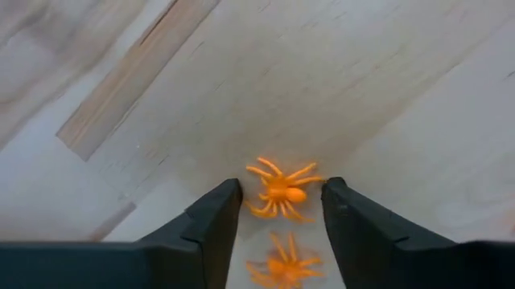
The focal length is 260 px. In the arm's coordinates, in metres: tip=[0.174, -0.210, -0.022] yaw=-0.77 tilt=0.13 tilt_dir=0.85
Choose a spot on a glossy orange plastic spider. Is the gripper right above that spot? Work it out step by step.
Glossy orange plastic spider: at (280, 190)
Where the gripper would land: (283, 191)
Gap right in the image ≈ -0.002 m
Gap up in the image ≈ 0.004 m
Image right, in the arm's axes = (cos(yaw), sin(yaw)) = (cos(-0.77), sin(-0.77)) = (0.718, -0.696)
Image up, in the arm's axes = (-sin(yaw), cos(yaw)) = (0.696, 0.718)
Move = gap right · image right + gap up · image up = -0.002 · (0.718, -0.696) + 0.004 · (0.696, 0.718) = (0.001, 0.004) m
New position = tip + move = (0.174, -0.210) + (0.001, 0.004) = (0.175, -0.206) m
Length of the move = √(0.001² + 0.004²) = 0.004 m
Lined up (within 0.02 m)? 0.004 < 0.02, so yes
